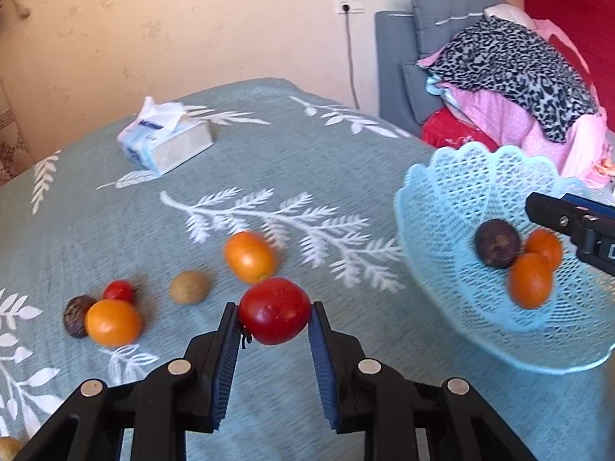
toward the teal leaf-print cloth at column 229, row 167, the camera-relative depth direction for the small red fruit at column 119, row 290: farther
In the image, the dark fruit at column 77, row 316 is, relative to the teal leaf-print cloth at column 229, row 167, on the left.
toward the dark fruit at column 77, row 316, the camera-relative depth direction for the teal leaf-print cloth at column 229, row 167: closer
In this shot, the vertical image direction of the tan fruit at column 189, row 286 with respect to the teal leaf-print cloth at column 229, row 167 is down.
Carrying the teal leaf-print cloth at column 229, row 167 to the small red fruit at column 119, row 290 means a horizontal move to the left in the frame.
